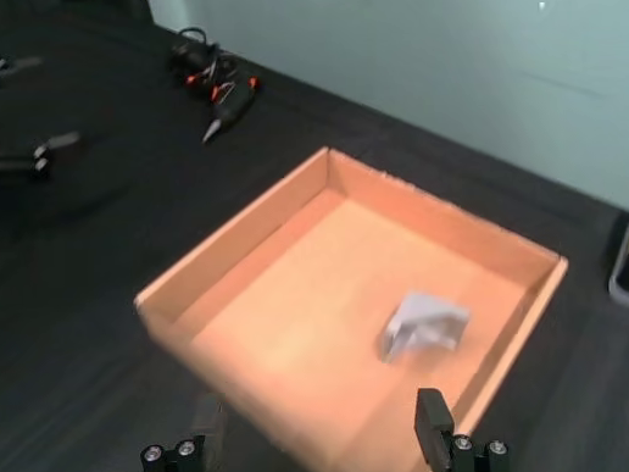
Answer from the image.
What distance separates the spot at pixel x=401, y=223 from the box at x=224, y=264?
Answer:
Approx. 0.148 m.
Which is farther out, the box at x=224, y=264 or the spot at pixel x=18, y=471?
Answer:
The box at x=224, y=264.
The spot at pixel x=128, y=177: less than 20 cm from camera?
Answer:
No.
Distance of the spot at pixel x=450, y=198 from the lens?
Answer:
Approx. 0.426 m.
